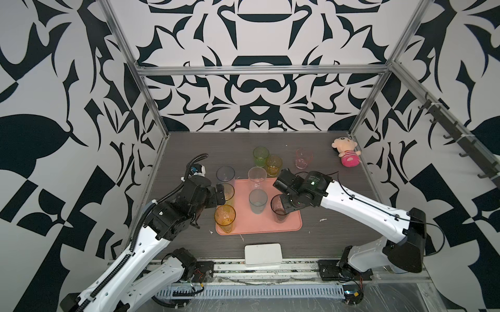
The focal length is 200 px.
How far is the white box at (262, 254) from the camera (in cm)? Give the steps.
True size ~ 14.7 cm
Endpoints: (243, 254), (282, 254)
Apparent size = 282 - 243 = 39 px
Depth = focal length * true size / apparent size = 200 * 14.7 / 39 = 75.4 cm
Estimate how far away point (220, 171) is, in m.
0.89
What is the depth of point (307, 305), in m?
0.69
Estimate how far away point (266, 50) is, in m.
0.90
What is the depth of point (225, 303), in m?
0.69
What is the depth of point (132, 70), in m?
0.94
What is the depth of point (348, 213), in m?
0.48
